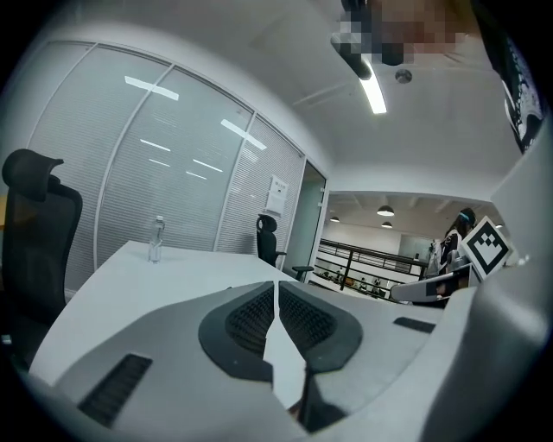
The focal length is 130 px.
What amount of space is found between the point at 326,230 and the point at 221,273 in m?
5.171

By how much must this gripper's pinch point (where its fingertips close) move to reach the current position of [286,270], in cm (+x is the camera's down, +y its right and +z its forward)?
(99.3, 22.5, 237.7)

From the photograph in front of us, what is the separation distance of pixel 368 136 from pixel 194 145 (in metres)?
3.285

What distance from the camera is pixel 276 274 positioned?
32.14 inches

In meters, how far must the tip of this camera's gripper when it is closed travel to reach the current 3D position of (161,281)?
0.550

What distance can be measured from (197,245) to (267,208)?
0.907 meters

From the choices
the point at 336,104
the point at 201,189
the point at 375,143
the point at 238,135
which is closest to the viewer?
the point at 201,189

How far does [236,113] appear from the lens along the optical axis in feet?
3.926

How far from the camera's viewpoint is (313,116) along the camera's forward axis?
7.000 feet

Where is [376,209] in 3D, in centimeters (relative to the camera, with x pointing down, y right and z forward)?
(-33.3, 371.7, 405.7)

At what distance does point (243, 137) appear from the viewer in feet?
4.272

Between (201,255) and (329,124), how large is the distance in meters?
3.321

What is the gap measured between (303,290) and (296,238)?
2585mm

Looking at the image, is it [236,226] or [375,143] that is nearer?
[236,226]

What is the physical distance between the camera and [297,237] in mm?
2614

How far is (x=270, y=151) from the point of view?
1.574 m

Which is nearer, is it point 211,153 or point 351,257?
point 211,153

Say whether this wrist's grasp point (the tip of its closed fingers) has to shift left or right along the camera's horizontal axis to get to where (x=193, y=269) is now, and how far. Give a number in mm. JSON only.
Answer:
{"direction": "left", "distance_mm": 420}

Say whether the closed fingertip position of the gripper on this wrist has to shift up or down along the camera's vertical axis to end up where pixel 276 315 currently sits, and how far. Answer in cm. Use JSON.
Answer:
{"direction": "down", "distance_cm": 29.8}

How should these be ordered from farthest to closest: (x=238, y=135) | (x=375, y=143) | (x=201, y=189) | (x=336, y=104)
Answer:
(x=375, y=143) → (x=336, y=104) → (x=238, y=135) → (x=201, y=189)

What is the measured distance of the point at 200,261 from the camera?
705 millimetres

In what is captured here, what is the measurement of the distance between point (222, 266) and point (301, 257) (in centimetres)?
208.4

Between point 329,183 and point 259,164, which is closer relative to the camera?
point 259,164

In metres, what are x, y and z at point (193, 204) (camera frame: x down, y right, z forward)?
(-0.128, -0.722, 1.054)

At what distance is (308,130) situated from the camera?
209.0 centimetres

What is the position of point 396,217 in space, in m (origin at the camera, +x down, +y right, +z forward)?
(-0.046, 4.297, 3.622)

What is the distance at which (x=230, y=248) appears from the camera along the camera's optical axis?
134.1cm
